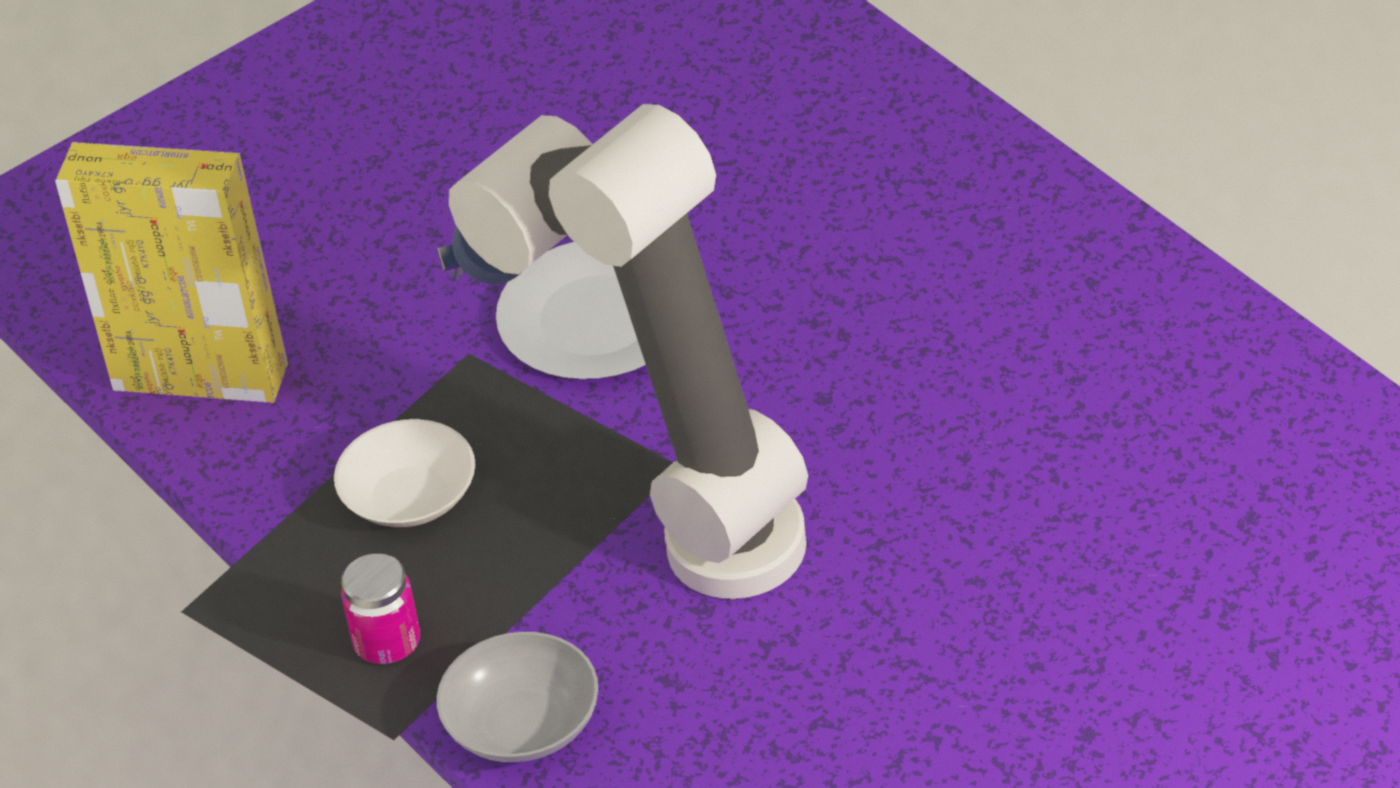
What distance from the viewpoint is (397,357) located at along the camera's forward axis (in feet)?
13.576

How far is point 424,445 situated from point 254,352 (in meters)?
0.200

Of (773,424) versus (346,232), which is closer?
(773,424)

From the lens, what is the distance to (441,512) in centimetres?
393.4

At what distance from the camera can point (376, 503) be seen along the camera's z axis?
3990 mm

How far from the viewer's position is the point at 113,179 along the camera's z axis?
12.879 ft

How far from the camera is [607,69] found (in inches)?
174.11

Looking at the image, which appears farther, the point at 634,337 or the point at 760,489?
the point at 634,337

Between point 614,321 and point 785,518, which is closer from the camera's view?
point 785,518

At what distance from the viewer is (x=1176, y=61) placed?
5661mm

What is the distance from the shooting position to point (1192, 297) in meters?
4.095

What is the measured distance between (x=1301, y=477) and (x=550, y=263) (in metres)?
0.819

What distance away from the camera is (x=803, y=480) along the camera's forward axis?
12.620ft

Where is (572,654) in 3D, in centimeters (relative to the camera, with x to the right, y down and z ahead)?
(-11.9, 24.4, 379.1)

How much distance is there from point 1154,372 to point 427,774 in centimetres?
125.3

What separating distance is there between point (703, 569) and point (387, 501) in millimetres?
348

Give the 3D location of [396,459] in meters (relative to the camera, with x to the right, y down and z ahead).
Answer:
(-0.302, 0.065, 4.022)
